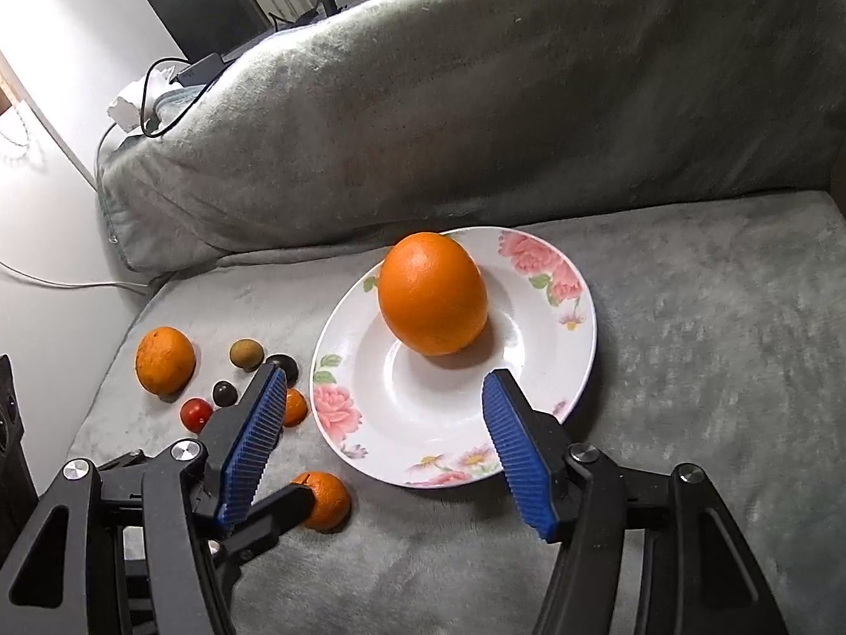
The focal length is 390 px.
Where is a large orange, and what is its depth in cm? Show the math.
Location: (433, 292)
Edge pixels: (410, 235), (453, 354)
Size in pixels = √((453 - 410)² + (354 - 235)²) = 127 px
True size ≈ 7.7 cm
Distance = focal length × true size / size in pixels = 390 × 7.7 / 127 = 23.6 cm
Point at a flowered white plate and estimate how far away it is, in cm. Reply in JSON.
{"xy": [417, 407], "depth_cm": 23.3}
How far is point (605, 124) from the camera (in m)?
0.22
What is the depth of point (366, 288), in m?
0.29
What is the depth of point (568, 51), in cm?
19.0
